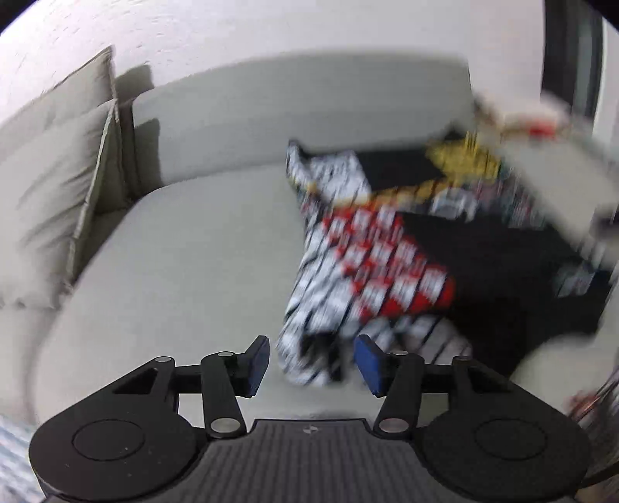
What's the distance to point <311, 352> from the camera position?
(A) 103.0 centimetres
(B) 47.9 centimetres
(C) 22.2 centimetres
(C)
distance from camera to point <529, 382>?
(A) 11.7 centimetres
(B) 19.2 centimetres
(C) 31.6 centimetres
(B)
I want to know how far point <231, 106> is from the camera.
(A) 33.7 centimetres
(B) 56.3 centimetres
(B)
